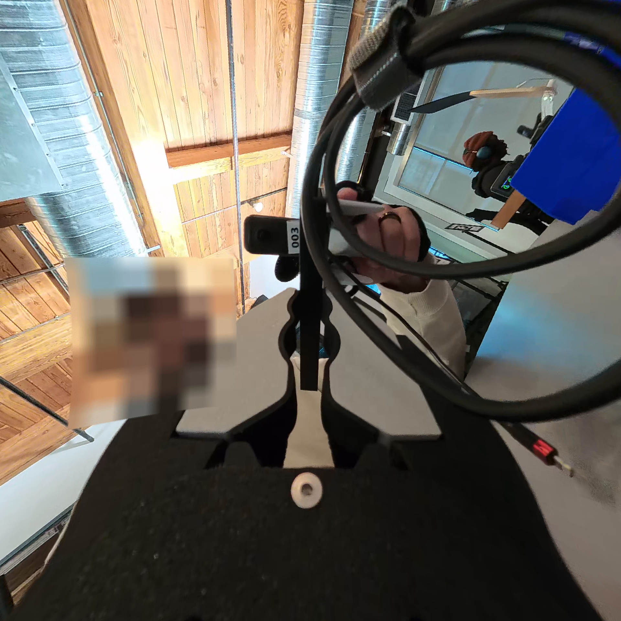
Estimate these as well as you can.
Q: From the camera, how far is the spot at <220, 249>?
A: 3.49 m.
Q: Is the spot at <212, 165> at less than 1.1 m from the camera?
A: nope
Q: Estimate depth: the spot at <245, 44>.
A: 2.33 m, roughly.
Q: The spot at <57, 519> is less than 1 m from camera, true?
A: nope
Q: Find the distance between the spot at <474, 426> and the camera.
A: It's 0.06 m away.
